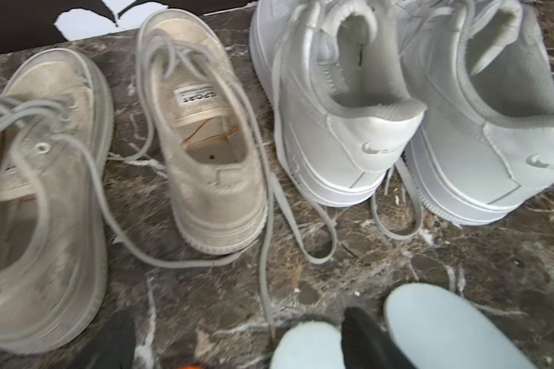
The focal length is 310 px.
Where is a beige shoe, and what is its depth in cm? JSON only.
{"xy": [29, 260], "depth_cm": 17.1}
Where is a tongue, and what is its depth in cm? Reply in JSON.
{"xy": [500, 7], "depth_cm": 21.5}
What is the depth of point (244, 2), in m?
0.433
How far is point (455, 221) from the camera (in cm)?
26.5
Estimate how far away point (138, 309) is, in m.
0.230
